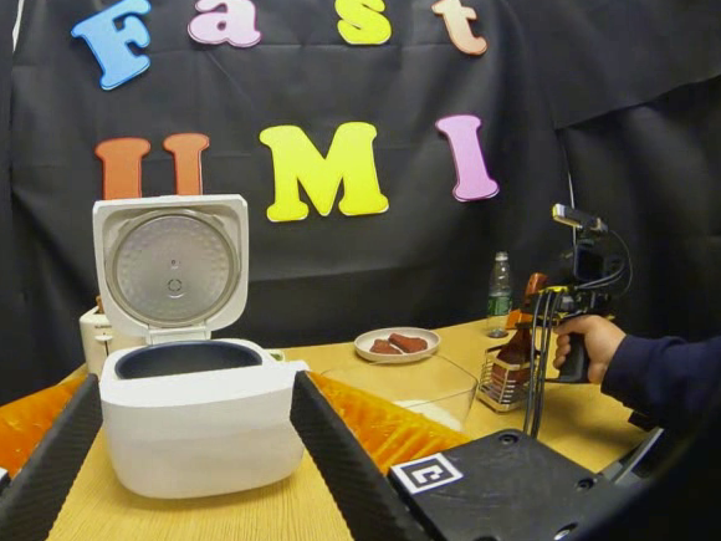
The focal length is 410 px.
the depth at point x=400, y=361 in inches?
33.0 inches
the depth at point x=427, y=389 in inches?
27.9 inches
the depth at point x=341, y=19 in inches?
40.5 inches
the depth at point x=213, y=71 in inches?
36.9 inches
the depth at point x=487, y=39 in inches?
47.0 inches
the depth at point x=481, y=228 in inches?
48.5 inches
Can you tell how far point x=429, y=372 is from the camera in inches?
31.1 inches
